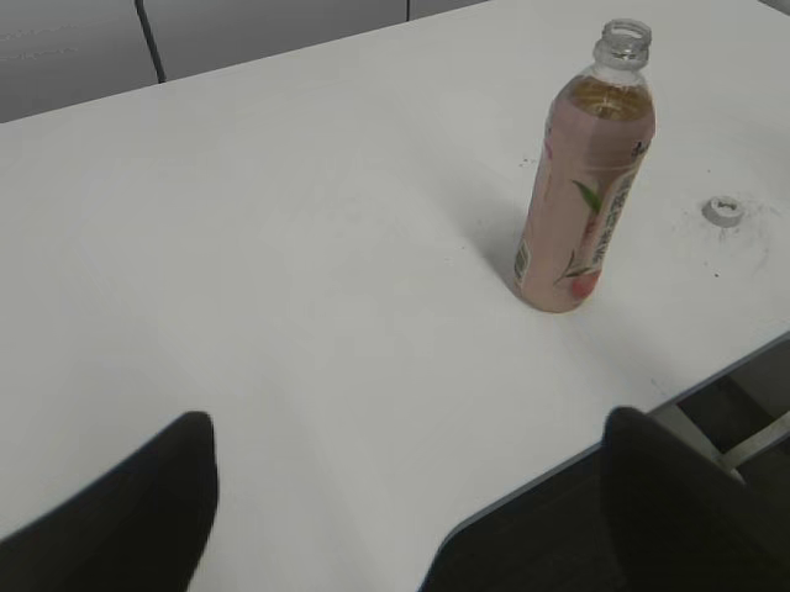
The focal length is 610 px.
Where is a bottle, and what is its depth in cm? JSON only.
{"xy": [601, 117], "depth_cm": 34.8}
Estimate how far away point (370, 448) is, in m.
0.388
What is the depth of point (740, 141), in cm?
61.0
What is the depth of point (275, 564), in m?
0.341
